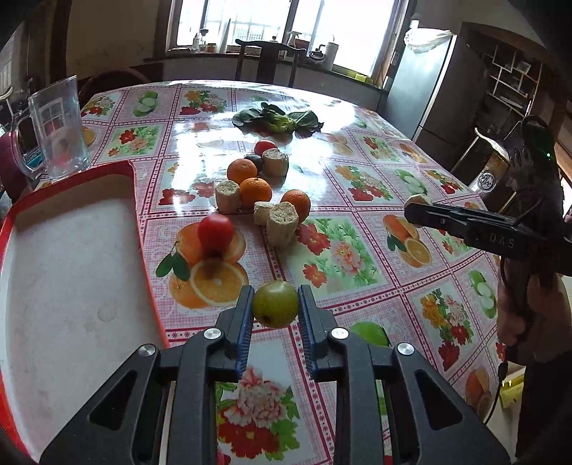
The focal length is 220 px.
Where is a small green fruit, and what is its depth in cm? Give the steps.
Position in the image: (275, 303)
Edges: (275, 280), (275, 328)
Size in the image = 328 - 280 = 48 px
True size ≈ 2.5 cm
Distance = focal length × true size / size in the image = 220 × 2.5 / 48 = 11.5 cm
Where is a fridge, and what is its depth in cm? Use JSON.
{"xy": [422, 82], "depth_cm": 102.1}
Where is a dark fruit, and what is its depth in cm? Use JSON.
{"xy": [254, 162], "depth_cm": 26.6}
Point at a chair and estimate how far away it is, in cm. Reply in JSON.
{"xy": [264, 61], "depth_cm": 110.9}
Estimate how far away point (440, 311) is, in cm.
19.0
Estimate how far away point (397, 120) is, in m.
1.347
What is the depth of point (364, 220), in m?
0.265
